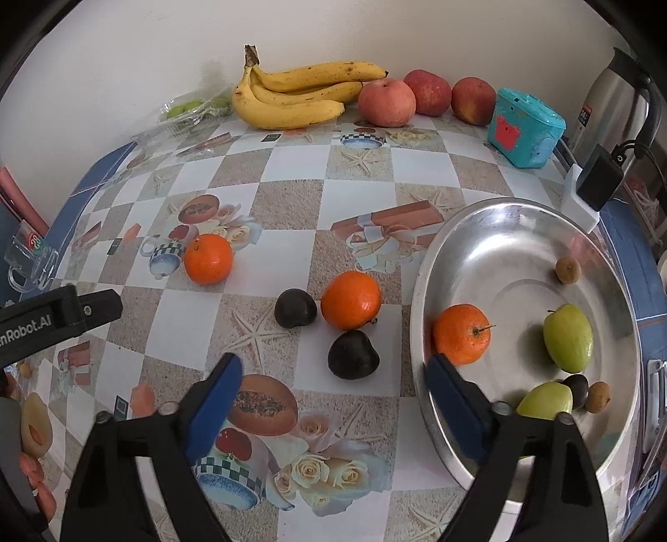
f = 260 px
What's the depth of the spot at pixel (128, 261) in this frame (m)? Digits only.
0.216
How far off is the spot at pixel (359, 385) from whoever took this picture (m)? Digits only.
0.147
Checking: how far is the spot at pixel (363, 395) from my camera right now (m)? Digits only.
0.145
